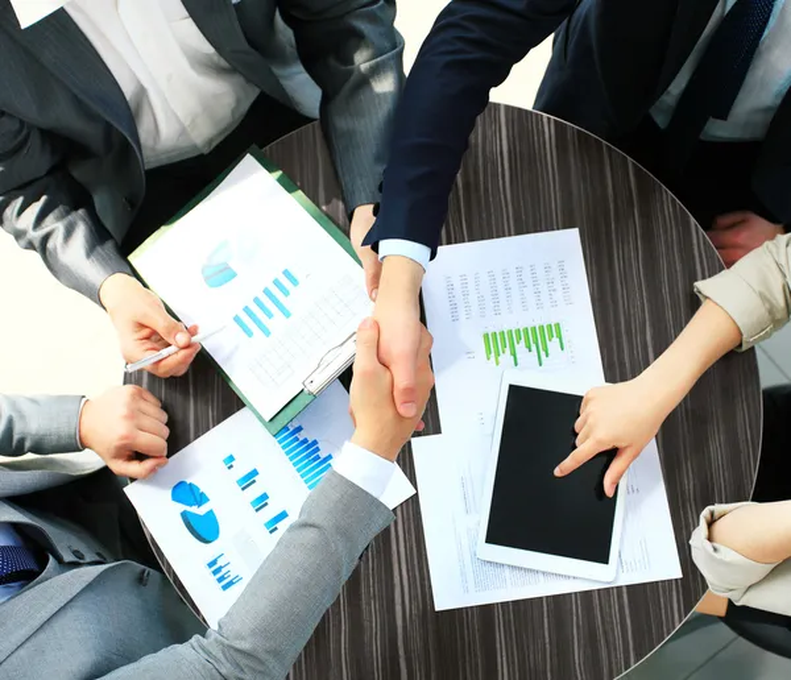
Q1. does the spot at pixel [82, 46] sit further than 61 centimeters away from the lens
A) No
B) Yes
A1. B

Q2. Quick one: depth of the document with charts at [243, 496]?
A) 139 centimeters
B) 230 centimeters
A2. A

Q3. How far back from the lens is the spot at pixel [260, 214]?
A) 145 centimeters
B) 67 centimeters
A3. A

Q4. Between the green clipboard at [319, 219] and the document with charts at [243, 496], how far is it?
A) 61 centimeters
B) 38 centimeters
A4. B

